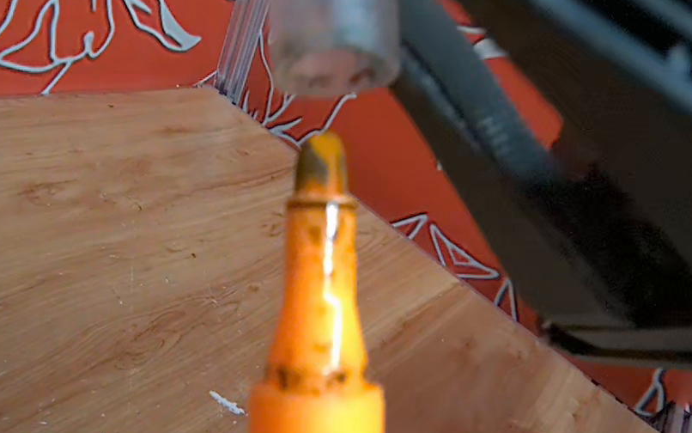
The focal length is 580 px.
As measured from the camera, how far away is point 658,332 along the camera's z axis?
9.0 centimetres

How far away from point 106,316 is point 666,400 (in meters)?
0.634

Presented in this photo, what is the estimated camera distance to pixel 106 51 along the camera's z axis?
28.37 inches

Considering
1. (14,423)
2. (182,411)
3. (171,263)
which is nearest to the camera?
(14,423)

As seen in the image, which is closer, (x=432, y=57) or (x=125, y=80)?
(x=432, y=57)

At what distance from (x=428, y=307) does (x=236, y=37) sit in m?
0.503

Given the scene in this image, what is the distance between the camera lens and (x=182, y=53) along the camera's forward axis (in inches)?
32.57

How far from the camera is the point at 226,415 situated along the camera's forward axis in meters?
0.393

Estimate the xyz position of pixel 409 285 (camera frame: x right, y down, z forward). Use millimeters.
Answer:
(67, 74, 643)

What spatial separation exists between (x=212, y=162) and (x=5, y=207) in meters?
0.250

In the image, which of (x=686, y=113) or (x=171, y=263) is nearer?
(x=686, y=113)

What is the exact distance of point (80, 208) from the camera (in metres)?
0.506

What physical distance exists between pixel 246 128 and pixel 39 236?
1.233 ft

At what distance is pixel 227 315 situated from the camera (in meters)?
0.475

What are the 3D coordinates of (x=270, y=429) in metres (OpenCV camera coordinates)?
(-0.008, 0.021, 0.057)

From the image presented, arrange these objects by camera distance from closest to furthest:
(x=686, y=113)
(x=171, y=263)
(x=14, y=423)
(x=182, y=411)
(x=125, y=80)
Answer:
(x=686, y=113) → (x=14, y=423) → (x=182, y=411) → (x=171, y=263) → (x=125, y=80)

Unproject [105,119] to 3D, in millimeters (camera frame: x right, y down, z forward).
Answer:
(-278, -101, 652)

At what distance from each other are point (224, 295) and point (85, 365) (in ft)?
0.472

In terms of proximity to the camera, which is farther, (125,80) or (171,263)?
(125,80)

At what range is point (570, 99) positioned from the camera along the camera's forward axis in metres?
0.071

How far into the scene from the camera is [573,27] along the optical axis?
0.066m

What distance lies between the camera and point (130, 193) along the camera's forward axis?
55.8 cm

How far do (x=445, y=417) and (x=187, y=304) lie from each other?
0.777 ft
